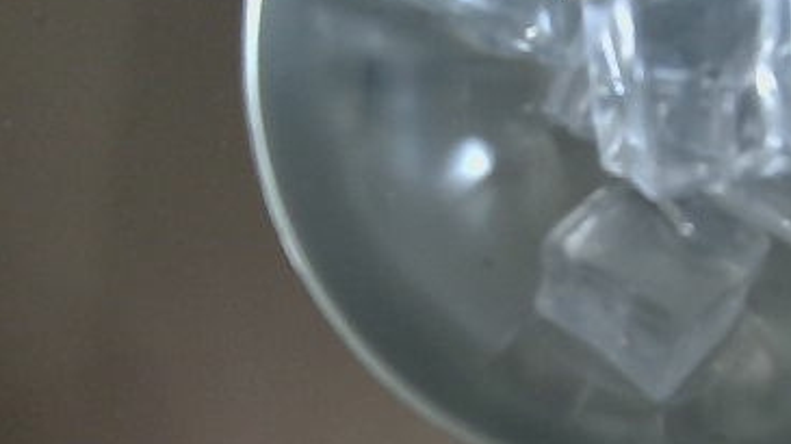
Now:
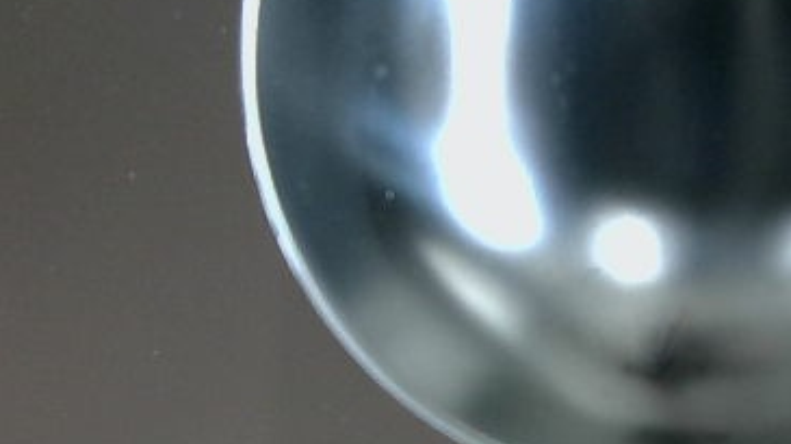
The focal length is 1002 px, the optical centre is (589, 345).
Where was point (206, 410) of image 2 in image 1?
out of view
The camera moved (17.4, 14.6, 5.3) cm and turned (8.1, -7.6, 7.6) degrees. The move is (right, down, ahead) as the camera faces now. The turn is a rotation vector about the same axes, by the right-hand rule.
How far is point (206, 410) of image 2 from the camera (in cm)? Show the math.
Same point in image 1: out of view, so can't triangulate
Depth by eye ≈ 29.5 cm
